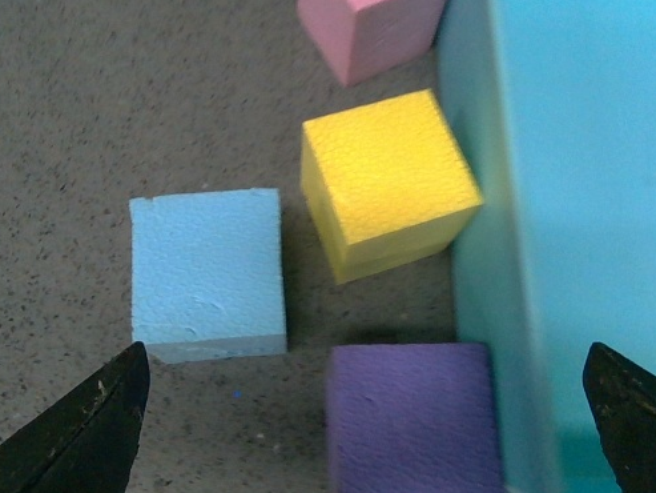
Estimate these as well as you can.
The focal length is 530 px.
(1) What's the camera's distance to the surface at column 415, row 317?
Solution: 25.9 cm.
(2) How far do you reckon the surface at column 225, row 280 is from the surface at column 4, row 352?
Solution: 12.4 cm.
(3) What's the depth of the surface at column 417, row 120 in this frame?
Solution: 22.5 cm.
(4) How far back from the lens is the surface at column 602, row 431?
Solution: 9.7 cm.
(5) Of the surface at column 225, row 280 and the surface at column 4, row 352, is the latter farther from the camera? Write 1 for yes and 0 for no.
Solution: 1
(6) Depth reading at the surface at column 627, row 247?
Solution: 27.9 cm.
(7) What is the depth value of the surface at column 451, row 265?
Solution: 26.9 cm.
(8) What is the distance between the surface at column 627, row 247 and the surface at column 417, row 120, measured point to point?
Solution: 14.1 cm.
